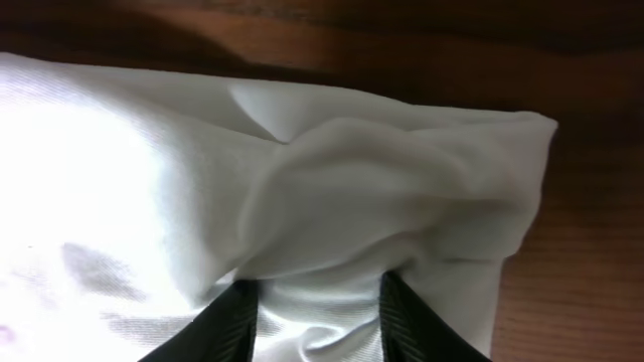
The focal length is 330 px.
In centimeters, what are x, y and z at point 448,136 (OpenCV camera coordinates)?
(3.1, -1.1, 7.9)

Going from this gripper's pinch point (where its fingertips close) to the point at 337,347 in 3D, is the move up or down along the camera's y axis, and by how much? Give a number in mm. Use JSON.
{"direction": "down", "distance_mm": 18}

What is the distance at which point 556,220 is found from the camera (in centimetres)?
8.9

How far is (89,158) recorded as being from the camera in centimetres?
8.9

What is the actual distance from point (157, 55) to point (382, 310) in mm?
98

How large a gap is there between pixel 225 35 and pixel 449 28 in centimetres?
5.9

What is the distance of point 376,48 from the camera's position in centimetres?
8.4

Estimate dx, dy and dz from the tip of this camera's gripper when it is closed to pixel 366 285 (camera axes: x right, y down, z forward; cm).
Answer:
(1.4, -0.5, -0.1)

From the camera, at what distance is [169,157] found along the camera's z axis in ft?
0.28

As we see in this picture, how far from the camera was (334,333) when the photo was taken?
10.1cm

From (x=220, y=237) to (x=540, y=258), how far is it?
91 mm

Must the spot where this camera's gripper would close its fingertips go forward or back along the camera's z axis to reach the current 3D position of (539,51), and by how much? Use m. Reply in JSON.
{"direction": "back", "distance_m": 0.017}

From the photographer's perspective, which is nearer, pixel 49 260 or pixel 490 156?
pixel 490 156

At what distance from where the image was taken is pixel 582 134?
3.21 inches

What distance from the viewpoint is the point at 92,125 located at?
8.4cm

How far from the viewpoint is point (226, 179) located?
0.282ft

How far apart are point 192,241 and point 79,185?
0.122 feet

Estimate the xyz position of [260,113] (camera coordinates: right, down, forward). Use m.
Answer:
(-0.015, -0.017, 0.084)

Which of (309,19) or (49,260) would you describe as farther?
(49,260)

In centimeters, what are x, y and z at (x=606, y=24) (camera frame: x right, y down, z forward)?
(6.6, -3.5, 7.4)

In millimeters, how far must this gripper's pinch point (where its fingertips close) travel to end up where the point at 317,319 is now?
7

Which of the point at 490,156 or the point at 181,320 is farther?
the point at 181,320

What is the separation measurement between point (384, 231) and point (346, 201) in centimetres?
1.3

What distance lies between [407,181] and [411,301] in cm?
2.8

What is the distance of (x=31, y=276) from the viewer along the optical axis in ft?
0.36
